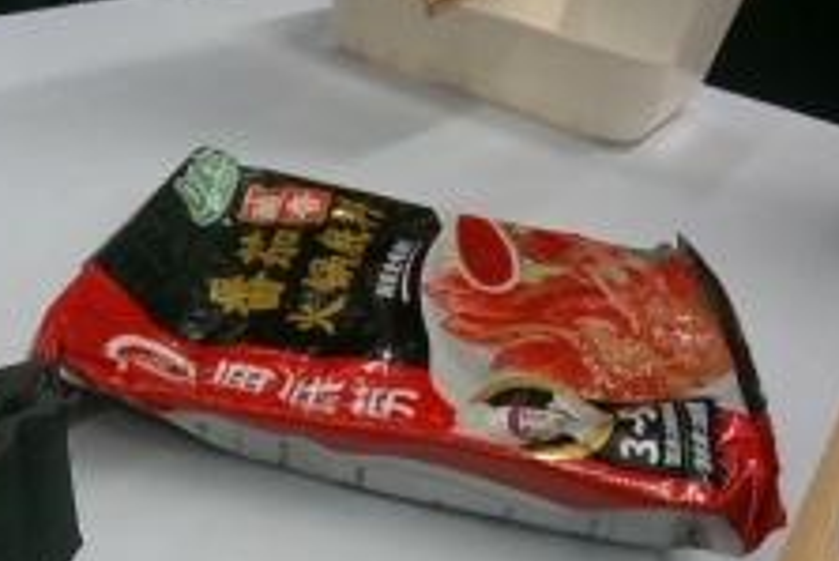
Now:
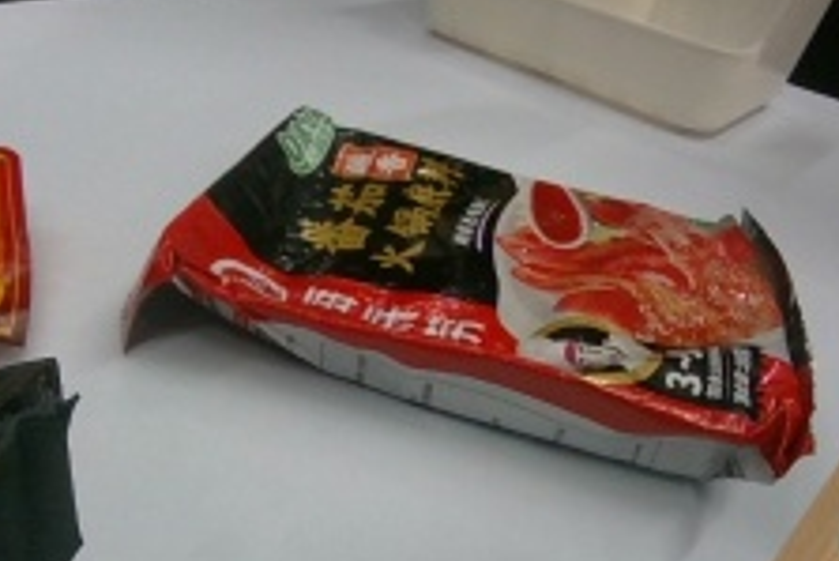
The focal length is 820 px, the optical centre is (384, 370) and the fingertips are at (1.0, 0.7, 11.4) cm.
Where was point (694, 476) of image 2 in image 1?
[655, 544]
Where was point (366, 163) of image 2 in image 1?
[276, 207]
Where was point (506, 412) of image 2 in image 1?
[447, 491]
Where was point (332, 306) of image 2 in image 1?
[247, 385]
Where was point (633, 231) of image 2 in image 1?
[568, 268]
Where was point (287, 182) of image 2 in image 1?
[189, 235]
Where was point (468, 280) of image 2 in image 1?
[395, 339]
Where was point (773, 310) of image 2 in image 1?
[721, 350]
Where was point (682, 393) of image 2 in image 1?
[639, 463]
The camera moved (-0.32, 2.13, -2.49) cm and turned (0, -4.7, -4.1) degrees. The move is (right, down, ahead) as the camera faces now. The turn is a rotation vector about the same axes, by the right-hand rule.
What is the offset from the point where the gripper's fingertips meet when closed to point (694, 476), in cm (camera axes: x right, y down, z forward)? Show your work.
Same point in image 1: (655, 544)
Lens distortion: small
Without the rotation = (655, 544) rotated by (0, 4.7, 4.1) degrees = (718, 571)
Shift in y = 571 - 476 = 95 px
Pixels from centre = 571 - 370 = 201 px
Depth = (focal length * move down - pixels from centre * move ahead) / shift = (820 * 2.13 - 201 * (-2.49)) / 95 = (1746.6 - (-500.49)) / 95 = 2247.09 / 95 = 23.7 cm
Right of the camera = (x - centre x) * depth / focal length = (694 - 384) * 23.7 / 820 = 9.0 cm
Down from the camera = (y - centre y) * depth / focal length = (476 - 370) * 23.7 / 820 = 3.1 cm
From the fingertips = (right, down, depth) - fingertips = (9.0, 3.1, 23.7) - (1.0, 0.7, 11.4) = (8.0, 2.4, 12.3) cm
If I closed now, would that point be between the fingertips? no
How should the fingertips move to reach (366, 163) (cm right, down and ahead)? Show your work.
Same point in image 1: (276, 207)
Lens distortion: small
Without the rotation = (276, 207) rotated by (0, 4.7, 4.1) degrees = (356, 203)
Shift in y = 203 - 163 = 40 px
Pixels from centre = 203 - 370 = -167 px
Depth = (focal length * move down - pixels from centre * move ahead) / shift = (820 * 2.13 - (-167) * (-2.49)) / 40 = (1746.6 - 415.83) / 40 = 1330.77 / 40 = 33.3 cm
Right of the camera = (x - centre x) * depth / focal length = (366 - 384) * 33.3 / 820 = -0.7 cm
Down from the camera = (y - centre y) * depth / focal length = (163 - 370) * 33.3 / 820 = -8.4 cm
From the fingertips = (right, down, depth) - fingertips = (-0.7, -8.4, 33.3) - (1.0, 0.7, 11.4) = (-1.7, -9.1, 21.9) cm
If I closed now, would that point be between the fingertips? no
